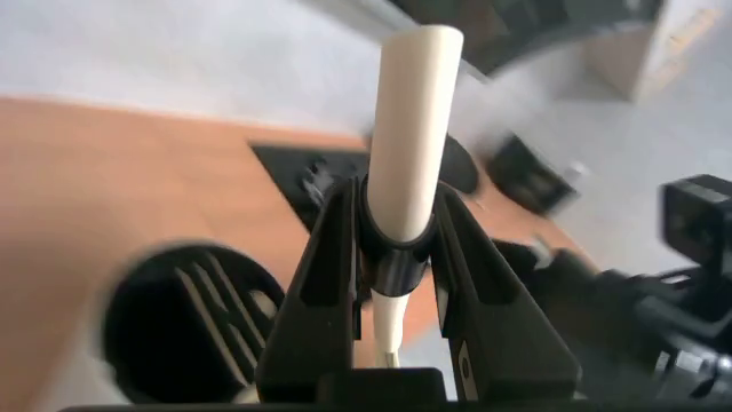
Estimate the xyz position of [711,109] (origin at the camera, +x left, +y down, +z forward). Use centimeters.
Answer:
(-140.4, -41.2, 149.5)

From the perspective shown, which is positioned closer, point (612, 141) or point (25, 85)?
point (25, 85)

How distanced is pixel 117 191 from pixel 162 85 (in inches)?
9.53

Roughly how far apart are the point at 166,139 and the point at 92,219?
7.89 inches

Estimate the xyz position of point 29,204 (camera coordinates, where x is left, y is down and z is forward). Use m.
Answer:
(0.378, -0.008, 0.413)

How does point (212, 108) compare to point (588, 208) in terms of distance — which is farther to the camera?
point (588, 208)

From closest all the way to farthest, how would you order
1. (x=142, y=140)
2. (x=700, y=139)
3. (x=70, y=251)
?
(x=70, y=251) → (x=142, y=140) → (x=700, y=139)

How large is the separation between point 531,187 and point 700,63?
0.84 meters

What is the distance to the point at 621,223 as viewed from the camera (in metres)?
1.66

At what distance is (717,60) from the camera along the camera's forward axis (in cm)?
147.1

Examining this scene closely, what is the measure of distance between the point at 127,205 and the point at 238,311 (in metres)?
0.32

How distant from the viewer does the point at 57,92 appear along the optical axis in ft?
1.76

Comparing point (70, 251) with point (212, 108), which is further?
point (212, 108)

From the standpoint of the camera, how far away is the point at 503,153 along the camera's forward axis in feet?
5.42

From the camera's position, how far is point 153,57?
594 mm

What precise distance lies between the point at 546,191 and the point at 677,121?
0.62 m

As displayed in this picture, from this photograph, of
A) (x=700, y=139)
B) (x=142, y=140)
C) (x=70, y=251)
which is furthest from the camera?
(x=700, y=139)

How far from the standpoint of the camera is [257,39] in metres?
0.69

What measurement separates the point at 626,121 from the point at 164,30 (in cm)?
183.2

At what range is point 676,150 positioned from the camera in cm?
155.8

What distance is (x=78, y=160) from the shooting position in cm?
48.5

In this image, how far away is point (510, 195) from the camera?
1600mm

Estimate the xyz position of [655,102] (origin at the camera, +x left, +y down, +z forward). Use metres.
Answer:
(-1.253, -0.469, 1.591)
